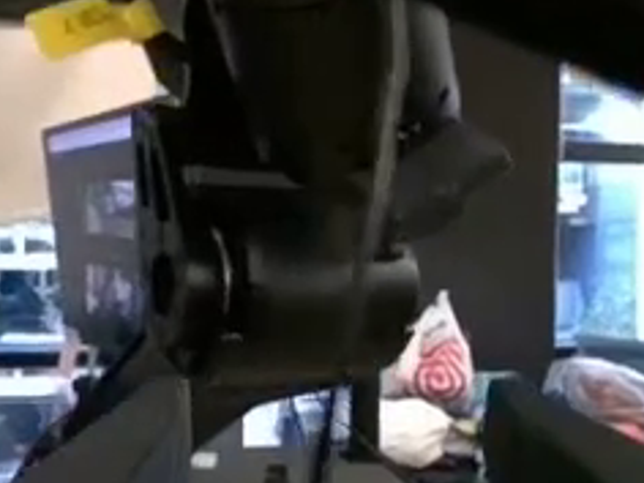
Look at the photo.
> Give me the direct distance from point <80, 129> to point <124, 462>. Give it in cm.
113.9
> How far back from the lens is point <356, 459>, in cm?
134.3
> how far between point <560, 94> and point <563, 140>
Give it in cm.
19.6
